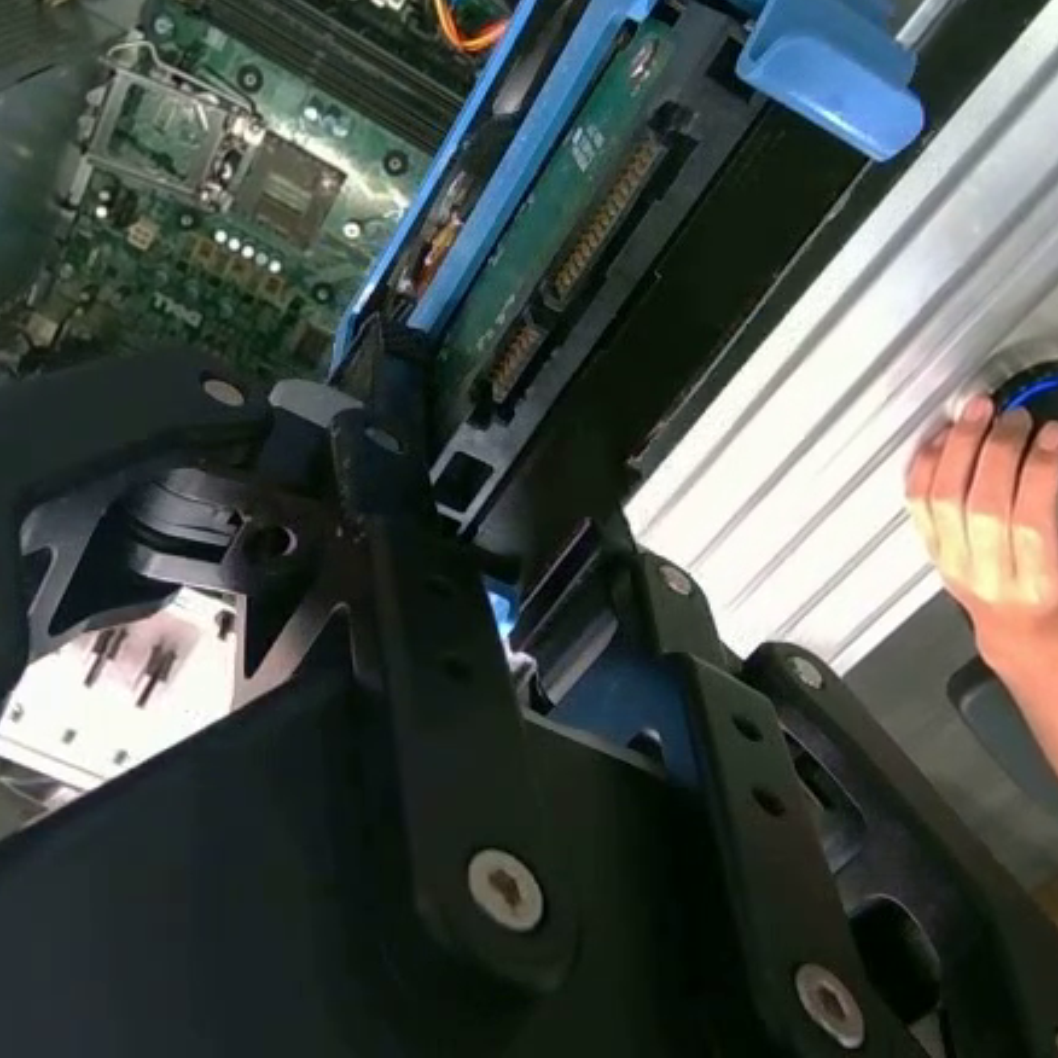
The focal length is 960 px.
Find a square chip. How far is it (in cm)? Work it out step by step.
Pixel: (291, 187)
Opposite edges: (250, 167), (326, 213)
Apparent span = √((326 - 250)² + (213 - 167)²) = 89 px
Real span ≈ 4.1 cm
Distance from the camera = focal length · real span / apparent span = 960 · 4.1 / 89 = 44.2 cm
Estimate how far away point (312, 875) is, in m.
0.067
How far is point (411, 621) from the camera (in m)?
0.084
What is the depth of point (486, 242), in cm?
15.8
